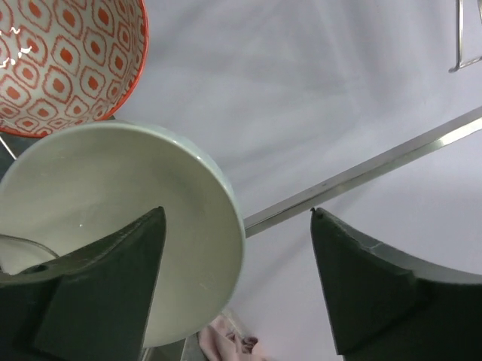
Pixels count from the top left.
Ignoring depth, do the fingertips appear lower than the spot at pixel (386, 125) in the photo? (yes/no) Yes.
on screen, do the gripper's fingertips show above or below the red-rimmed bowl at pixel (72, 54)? Below.
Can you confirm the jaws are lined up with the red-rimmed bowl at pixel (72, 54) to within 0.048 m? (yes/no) No.
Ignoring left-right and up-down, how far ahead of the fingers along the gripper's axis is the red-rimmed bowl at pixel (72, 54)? Roughly 0.117 m.
